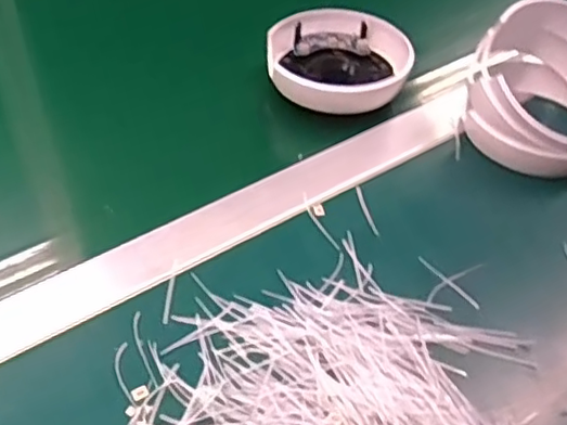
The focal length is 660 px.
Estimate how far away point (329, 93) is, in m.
0.526
